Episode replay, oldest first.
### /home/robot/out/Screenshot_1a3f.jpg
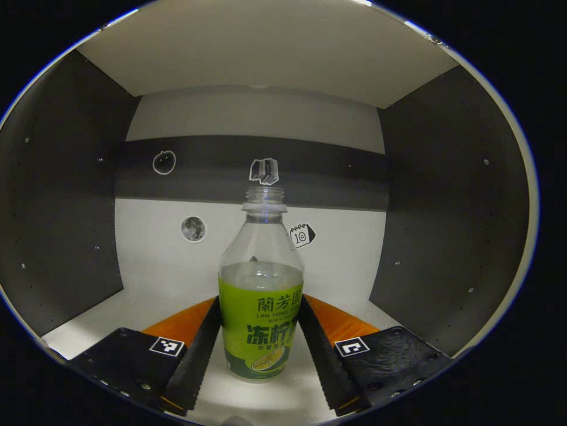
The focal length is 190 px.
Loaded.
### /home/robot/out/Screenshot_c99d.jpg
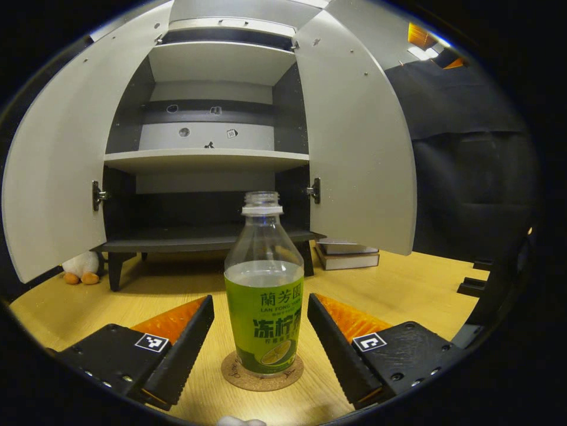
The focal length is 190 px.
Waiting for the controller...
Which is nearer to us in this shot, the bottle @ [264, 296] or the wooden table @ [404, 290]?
Pretty sure it's the bottle.

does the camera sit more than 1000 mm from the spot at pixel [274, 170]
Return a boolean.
false

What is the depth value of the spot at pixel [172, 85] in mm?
It's roughly 476 mm from the lens.

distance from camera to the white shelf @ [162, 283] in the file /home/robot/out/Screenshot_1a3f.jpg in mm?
About 259 mm.

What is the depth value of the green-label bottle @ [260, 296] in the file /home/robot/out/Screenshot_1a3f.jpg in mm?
Estimated at 99 mm.

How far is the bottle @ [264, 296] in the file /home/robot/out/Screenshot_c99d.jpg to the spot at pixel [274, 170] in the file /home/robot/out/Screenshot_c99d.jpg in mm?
Close to 508 mm.

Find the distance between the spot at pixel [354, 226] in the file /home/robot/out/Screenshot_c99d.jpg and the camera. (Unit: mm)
It's about 325 mm away.

